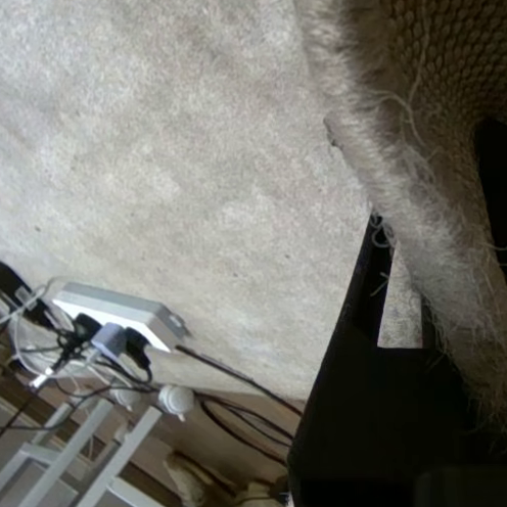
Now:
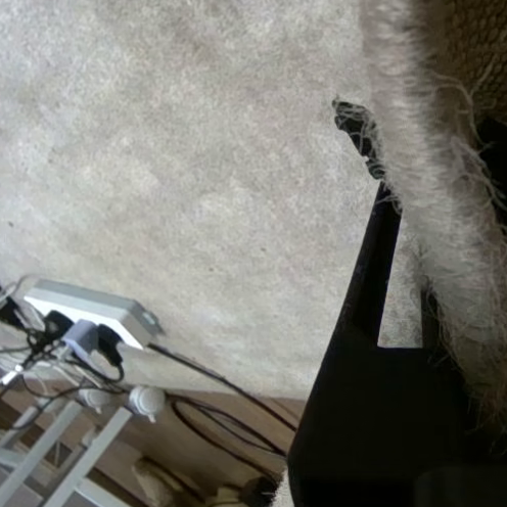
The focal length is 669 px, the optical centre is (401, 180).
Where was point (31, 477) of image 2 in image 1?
[66, 473]
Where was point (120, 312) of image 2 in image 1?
[146, 315]
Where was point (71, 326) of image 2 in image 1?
[99, 329]
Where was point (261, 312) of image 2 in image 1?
[286, 317]
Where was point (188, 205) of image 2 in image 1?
[211, 212]
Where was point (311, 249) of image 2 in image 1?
[335, 257]
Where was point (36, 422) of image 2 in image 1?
[71, 418]
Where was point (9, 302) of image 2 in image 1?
[39, 303]
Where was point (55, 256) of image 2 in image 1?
[82, 259]
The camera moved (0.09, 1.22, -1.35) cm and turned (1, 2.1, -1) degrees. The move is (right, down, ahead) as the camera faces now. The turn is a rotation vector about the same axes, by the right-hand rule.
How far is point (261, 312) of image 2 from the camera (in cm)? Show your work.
Match in image 1: (286, 317)
Lens distortion: small
Corrected for the turn = (286, 317) rotated by (-1, -2.1, 1) degrees = (258, 328)
Parallax in y = 328 - 312 = 16 px
Pixels from centre = 328 - 180 = 148 px
Depth = (focal length * move down - pixels from centre * move ahead) / parallax = (669 * 1.22 - 148 * (-1.35)) / 16 = (816.18 - (-199.8)) / 16 = 1015.98 / 16 = 63.5 cm
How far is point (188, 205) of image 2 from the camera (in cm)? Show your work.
Match in image 1: (211, 212)
Lens distortion: small
Corrected for the turn = (211, 212) rotated by (-1, -2.1, 1) degrees = (183, 221)
Parallax in y = 221 - 205 = 16 px
Pixels from centre = 221 - 180 = 41 px
Depth = (focal length * move down - pixels from centre * move ahead) / parallax = (669 * 1.22 - 41 * (-1.35)) / 16 = (816.18 - (-55.35)) / 16 = 871.53 / 16 = 54.5 cm
